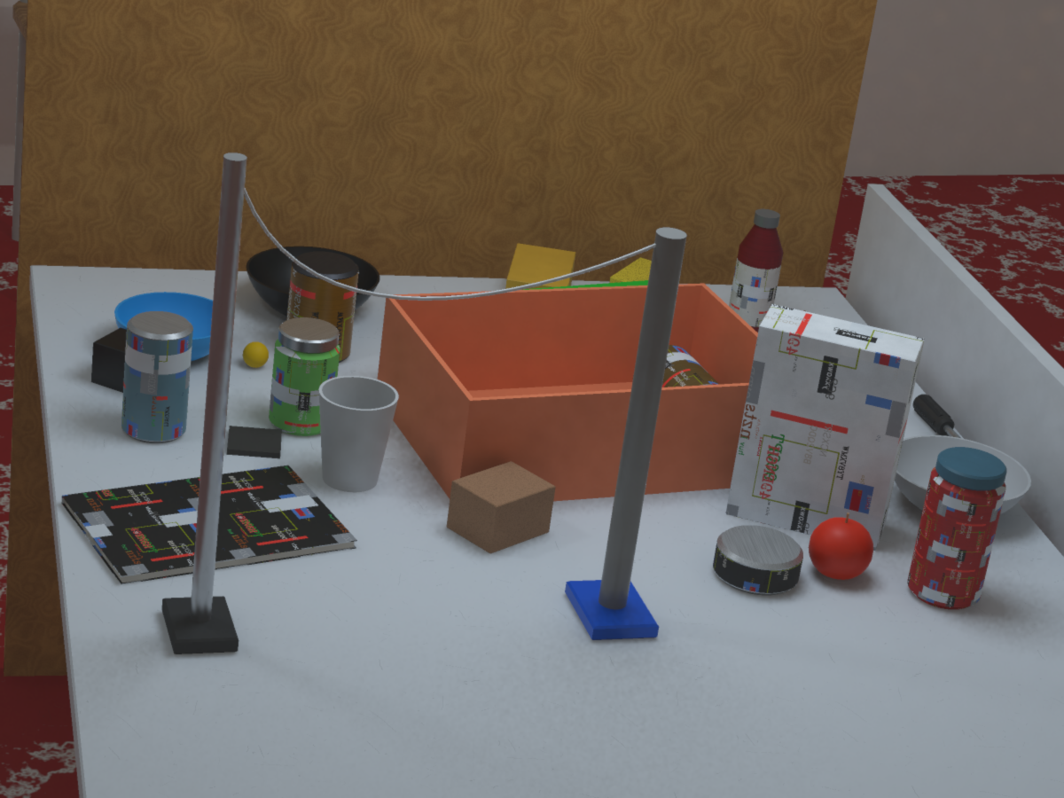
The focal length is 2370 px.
<question>Which of the spot at x=618, y=133 or the tile at x=254, y=442 is the shorter distance from the camera?</question>
<answer>The tile at x=254, y=442</answer>
<question>Which of the spot at x=363, y=327 or the jar at x=958, y=528 is the shorter distance from the camera?</question>
<answer>The jar at x=958, y=528</answer>
<question>Can you estimate how far the spot at x=571, y=421 is from the can at x=757, y=559?</question>
<answer>0.24 metres</answer>
<question>Need to know the nearer one: the spot at x=586, y=349 or the spot at x=951, y=526.</question>
<answer>The spot at x=951, y=526</answer>
<question>Estimate how far from the lens the can at x=757, y=559 is.</question>
<answer>2.28 metres</answer>
